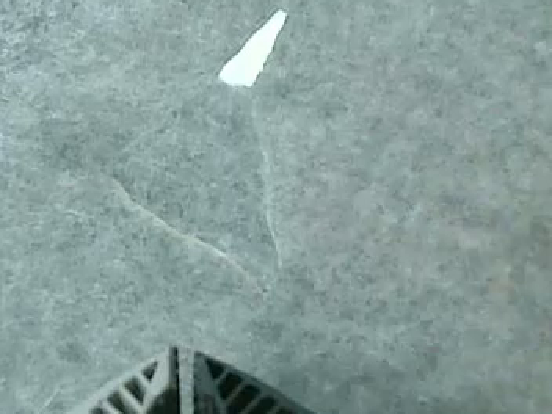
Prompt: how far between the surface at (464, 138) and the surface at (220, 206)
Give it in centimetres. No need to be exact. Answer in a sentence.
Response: The distance of the surface at (464, 138) from the surface at (220, 206) is about 6 cm.

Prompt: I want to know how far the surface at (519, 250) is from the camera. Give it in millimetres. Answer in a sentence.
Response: In this image, the depth of the surface at (519, 250) is roughly 165 mm.

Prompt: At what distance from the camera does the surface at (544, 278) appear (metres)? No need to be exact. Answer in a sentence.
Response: Relative to the camera, the surface at (544, 278) sits at a depth of 0.16 m.

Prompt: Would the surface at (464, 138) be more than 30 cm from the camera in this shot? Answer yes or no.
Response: no

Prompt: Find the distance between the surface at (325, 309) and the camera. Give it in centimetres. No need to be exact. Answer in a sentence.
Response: The distance between the lens and the surface at (325, 309) is 16 cm.

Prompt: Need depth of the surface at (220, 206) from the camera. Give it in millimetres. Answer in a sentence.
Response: The depth of the surface at (220, 206) is 168 mm.

